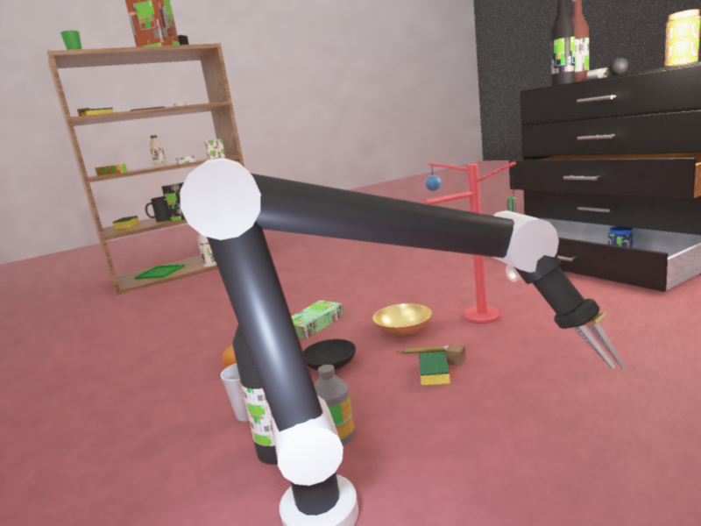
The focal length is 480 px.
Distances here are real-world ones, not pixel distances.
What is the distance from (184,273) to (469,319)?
4.627ft

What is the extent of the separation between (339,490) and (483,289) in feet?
2.473

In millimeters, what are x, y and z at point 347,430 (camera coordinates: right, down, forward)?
(-6, 313, 897)

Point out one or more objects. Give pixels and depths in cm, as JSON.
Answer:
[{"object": "bowl", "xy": [329, 353], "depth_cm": 125.2}, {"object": "sponge", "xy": [434, 368], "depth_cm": 106.3}, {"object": "box", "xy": [316, 317], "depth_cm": 141.6}, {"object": "marker", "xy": [423, 350], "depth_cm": 119.9}]

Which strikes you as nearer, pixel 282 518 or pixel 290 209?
pixel 290 209

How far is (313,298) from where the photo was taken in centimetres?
170.3

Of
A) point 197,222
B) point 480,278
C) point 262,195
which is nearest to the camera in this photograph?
point 197,222

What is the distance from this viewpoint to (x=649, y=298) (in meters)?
1.327

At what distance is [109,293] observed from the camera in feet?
7.008

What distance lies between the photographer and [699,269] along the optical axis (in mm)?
1429

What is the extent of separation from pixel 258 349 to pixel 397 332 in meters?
0.690

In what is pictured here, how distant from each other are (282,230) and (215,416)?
608 mm

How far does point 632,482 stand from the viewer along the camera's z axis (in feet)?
2.366

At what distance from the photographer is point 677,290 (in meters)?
1.351

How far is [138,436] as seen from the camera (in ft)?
3.346

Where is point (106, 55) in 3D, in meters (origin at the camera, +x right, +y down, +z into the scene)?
(-0.999, -0.848, 1.969)

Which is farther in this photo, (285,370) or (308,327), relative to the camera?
(308,327)

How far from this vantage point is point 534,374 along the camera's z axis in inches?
40.89
